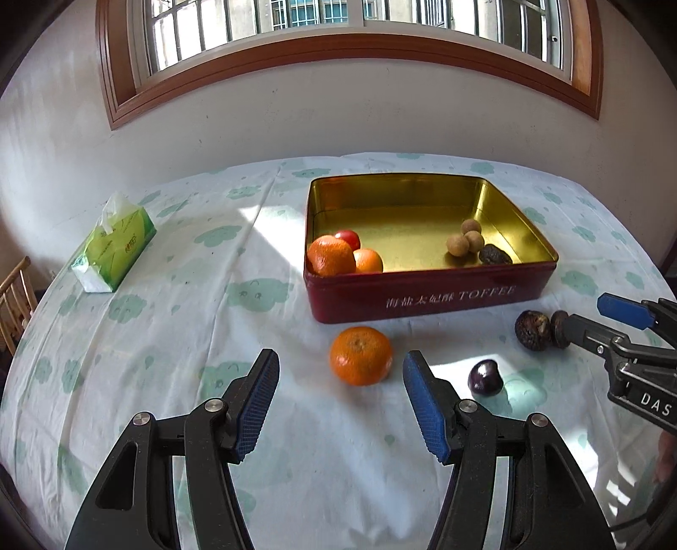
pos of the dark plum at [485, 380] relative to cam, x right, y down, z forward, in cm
(9.7, 6.3, 14.7)
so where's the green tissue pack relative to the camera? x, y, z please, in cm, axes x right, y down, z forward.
(-30.9, -7.7, 26.9)
